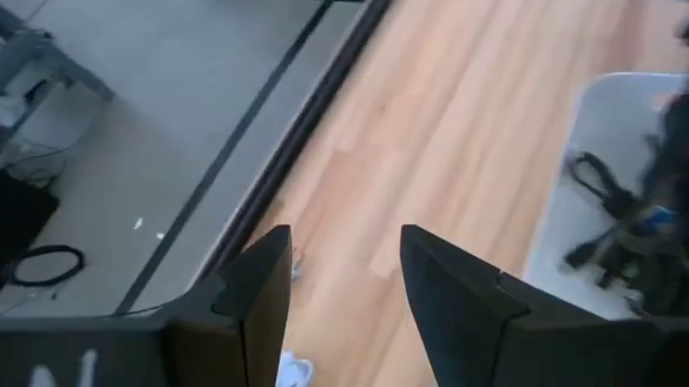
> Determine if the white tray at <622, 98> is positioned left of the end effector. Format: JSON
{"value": false}
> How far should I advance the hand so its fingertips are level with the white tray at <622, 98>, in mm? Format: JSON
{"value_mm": 172}
